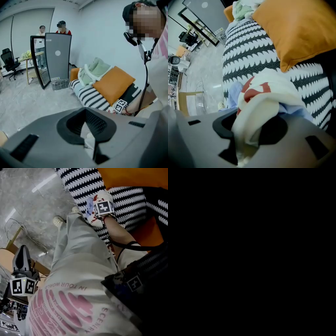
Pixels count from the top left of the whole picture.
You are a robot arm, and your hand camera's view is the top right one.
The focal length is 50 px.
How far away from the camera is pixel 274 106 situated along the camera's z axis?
7.1cm

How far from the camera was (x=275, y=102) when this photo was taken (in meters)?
0.07

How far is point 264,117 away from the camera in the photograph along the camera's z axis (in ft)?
0.22

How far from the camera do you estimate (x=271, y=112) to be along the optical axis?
0.227 ft

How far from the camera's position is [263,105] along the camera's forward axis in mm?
69

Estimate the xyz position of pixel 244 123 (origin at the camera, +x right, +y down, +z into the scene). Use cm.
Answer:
(-1.1, 5.9, 6.1)

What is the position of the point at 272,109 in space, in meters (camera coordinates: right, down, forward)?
(0.032, 0.040, 0.070)

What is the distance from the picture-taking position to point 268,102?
70 mm

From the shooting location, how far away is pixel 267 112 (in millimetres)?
69

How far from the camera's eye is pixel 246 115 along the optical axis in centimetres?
6.4
